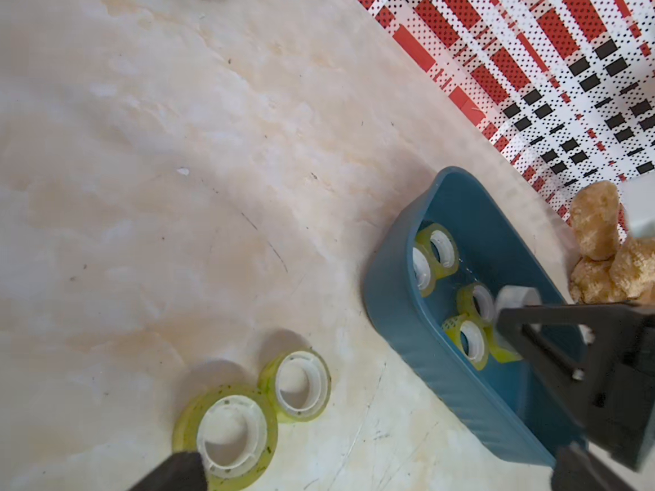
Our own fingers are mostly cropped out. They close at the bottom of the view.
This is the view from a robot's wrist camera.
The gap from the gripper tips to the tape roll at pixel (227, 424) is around 14.0 centimetres.
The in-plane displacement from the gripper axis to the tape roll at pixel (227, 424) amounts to 8.0 centimetres left and 8.1 centimetres down.
